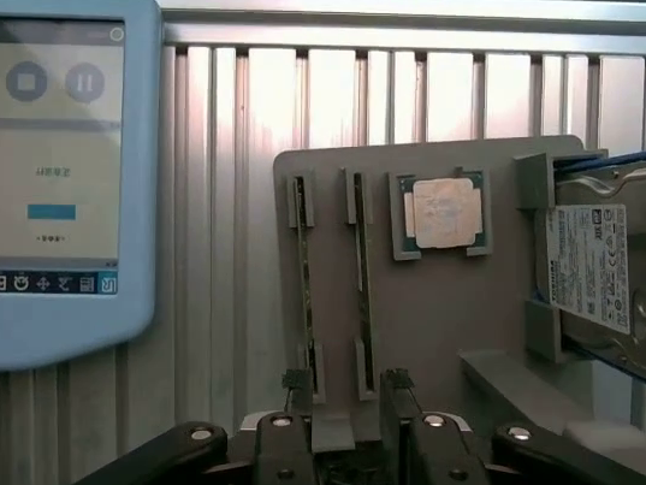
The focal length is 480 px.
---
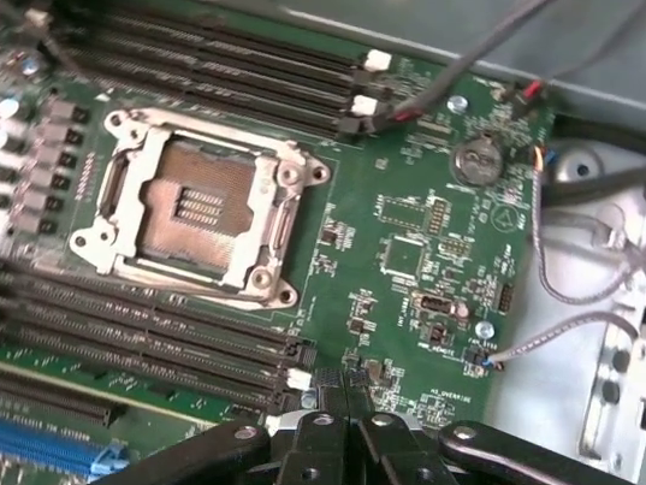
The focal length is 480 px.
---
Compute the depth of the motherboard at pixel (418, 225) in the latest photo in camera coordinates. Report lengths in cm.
That's 21.1 cm.
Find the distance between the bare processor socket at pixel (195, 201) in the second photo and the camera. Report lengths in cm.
About 20.9 cm.
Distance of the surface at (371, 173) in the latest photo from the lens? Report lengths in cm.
21.2 cm, roughly.
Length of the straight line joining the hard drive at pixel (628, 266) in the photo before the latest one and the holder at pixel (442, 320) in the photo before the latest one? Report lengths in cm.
Close to 12.2 cm.
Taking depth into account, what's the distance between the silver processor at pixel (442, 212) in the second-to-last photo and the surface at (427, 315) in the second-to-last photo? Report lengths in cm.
That's roughly 6.9 cm.
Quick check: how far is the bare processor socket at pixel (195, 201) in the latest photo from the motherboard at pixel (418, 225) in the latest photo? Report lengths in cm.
Straight line: 9.9 cm.
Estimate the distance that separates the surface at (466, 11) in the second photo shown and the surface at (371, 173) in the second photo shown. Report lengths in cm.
That's roughly 7.4 cm.
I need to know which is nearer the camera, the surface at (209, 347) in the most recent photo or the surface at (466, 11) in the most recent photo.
That's the surface at (466, 11) in the most recent photo.
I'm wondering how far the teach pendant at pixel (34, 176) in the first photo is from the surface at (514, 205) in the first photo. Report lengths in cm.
Roughly 30.1 cm in a straight line.
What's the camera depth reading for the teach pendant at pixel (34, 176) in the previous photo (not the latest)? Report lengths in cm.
Around 27.7 cm.
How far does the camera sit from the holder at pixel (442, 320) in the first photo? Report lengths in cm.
Looks like 31.5 cm.
